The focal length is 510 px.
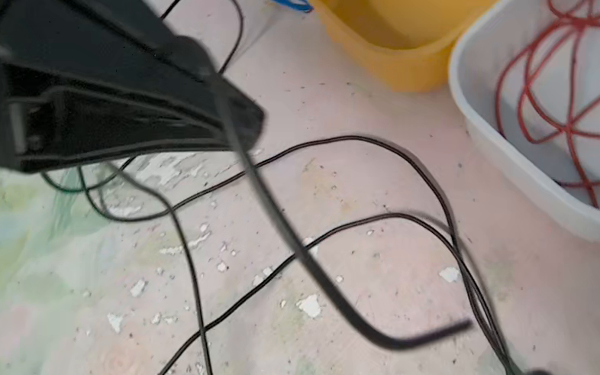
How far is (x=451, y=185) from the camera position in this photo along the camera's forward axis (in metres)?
0.361

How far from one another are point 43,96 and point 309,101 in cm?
29.4

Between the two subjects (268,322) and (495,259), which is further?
(268,322)

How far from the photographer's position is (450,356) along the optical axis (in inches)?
12.69

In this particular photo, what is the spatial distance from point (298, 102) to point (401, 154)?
10.3 cm

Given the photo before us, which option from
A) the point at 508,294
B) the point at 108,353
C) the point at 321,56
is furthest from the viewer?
the point at 321,56

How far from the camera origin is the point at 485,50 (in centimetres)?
34.9

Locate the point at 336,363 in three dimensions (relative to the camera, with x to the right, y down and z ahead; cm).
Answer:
(2.5, 10.1, 34.1)

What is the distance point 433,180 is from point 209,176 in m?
0.176

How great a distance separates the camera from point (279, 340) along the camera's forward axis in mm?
358

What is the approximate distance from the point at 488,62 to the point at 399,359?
0.656 feet

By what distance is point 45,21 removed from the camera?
13.6 centimetres

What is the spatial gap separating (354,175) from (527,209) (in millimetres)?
123

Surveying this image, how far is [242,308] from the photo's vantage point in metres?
0.374

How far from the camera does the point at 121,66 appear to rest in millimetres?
145

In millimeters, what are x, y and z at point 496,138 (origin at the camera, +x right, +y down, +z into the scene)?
(117, -27, 294)

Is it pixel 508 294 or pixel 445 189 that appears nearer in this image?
pixel 508 294

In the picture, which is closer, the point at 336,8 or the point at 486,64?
the point at 486,64

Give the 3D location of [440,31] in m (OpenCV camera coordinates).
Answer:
(0.119, -0.121, 0.409)

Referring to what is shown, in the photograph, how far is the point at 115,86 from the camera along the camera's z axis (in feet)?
0.474

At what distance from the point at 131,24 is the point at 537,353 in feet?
0.922

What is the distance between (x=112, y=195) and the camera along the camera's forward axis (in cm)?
44.5

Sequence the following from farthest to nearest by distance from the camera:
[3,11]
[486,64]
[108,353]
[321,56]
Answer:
[321,56] → [108,353] → [486,64] → [3,11]
